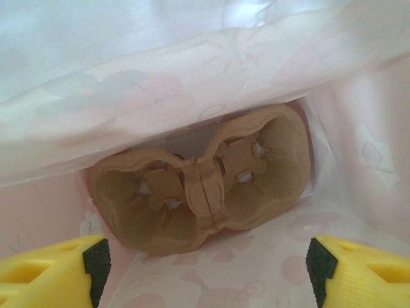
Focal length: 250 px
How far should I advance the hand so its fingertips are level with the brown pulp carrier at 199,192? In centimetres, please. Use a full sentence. In the pointing direction, the distance still to close between the jaws and the brown pulp carrier at 199,192 is 11.1 cm.
